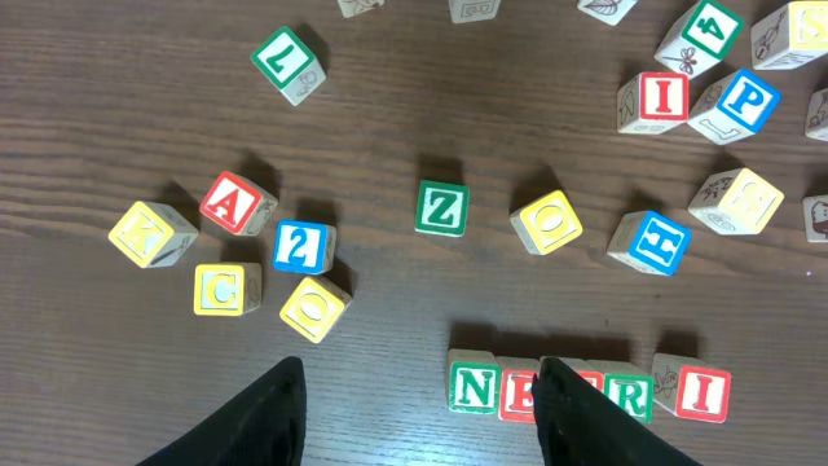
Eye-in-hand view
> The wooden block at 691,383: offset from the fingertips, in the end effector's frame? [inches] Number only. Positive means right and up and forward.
(6.4, -4.6, 4.4)
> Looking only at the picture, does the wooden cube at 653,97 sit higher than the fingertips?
yes
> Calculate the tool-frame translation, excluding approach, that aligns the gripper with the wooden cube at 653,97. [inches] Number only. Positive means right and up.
(5.6, 1.4)
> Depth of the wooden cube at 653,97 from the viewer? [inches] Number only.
9.9
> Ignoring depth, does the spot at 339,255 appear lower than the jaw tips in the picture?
no
